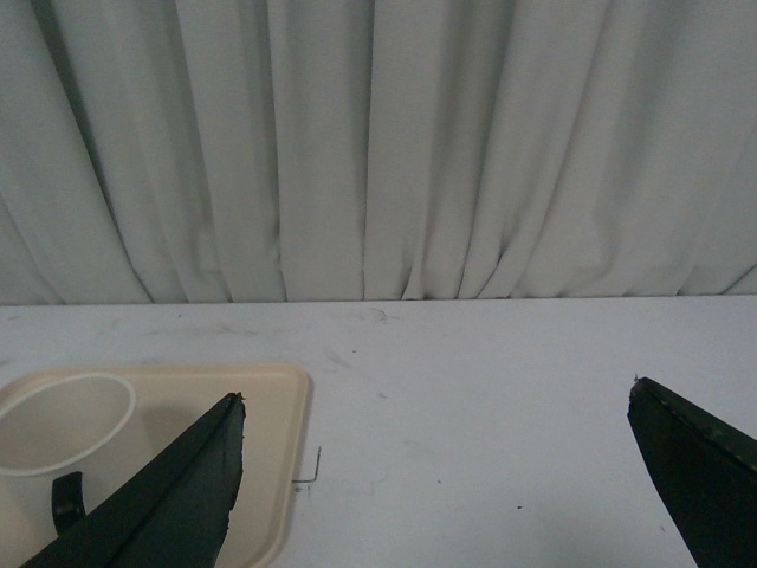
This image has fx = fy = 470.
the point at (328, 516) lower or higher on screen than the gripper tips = Lower.
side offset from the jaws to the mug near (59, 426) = 26.1 cm left.
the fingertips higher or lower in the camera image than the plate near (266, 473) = Higher.
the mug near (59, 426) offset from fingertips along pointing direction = 18.8 cm.
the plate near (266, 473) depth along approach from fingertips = 19.0 cm.
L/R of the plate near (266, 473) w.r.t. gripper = Left.
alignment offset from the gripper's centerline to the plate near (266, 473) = 10.4 cm left / 26.4 cm down.
